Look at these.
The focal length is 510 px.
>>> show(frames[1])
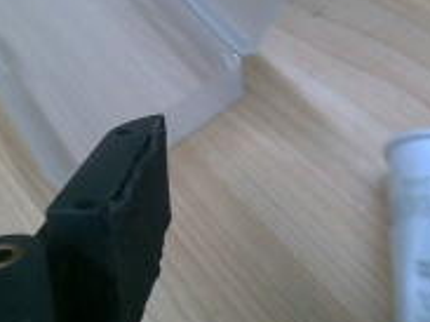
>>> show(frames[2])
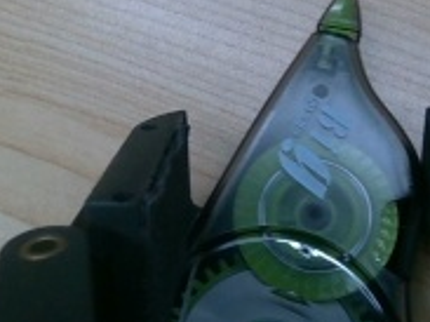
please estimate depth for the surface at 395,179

81 millimeters

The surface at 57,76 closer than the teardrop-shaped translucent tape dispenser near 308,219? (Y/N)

N

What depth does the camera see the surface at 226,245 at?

83 millimeters

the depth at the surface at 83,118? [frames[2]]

121 millimeters

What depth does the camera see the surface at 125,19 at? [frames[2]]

127 millimeters

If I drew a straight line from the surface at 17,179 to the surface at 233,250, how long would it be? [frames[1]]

80 millimeters

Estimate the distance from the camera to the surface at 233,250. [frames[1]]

158 millimeters

